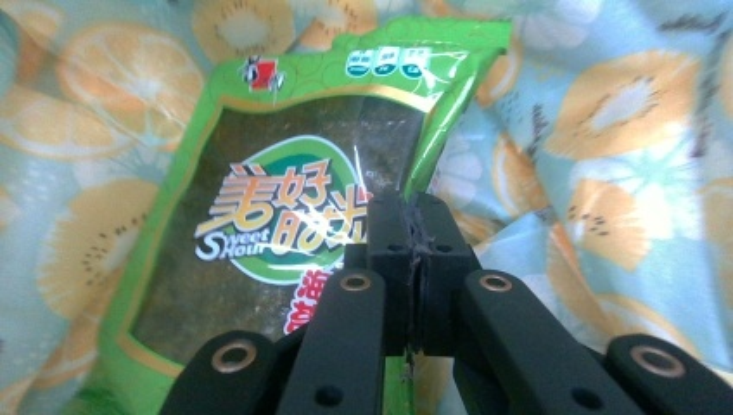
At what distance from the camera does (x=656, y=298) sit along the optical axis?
9.1 cm

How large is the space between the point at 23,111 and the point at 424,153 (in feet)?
0.361

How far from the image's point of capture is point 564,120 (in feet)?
0.445

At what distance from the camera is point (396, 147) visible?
0.114 meters

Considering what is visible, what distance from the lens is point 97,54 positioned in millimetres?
118

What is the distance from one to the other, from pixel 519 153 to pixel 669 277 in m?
0.071

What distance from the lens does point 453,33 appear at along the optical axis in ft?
0.386

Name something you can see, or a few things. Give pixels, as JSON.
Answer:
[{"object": "green foil snack packet", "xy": [286, 208]}]

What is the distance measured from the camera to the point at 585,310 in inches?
4.25

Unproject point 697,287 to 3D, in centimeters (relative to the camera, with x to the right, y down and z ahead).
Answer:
(7.8, 1.9, 8.7)

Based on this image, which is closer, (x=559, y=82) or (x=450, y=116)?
(x=450, y=116)

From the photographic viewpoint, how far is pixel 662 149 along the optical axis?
105mm

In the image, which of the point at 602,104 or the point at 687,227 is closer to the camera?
the point at 687,227

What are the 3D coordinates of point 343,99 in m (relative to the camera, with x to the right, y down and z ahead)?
(-0.007, -0.035, 0.124)

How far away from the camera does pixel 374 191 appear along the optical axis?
0.114m

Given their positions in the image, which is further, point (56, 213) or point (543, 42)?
point (543, 42)

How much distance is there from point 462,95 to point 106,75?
0.112 meters
